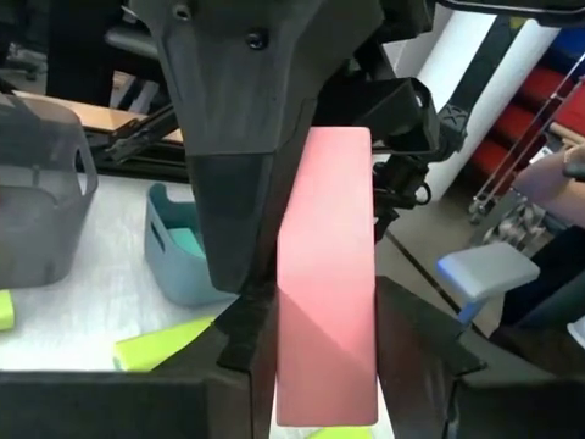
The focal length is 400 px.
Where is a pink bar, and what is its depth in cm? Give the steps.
Position in the image: (327, 364)
Endpoints: (278, 277), (373, 277)
Apparent size = 373 − 278 = 95 px
Real size ≈ 2.3 cm
Distance = focal length × real size ÷ apparent size = 400 × 2.3 ÷ 95 = 9.7 cm
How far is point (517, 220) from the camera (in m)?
2.044
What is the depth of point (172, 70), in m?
0.106
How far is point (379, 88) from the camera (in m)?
0.131
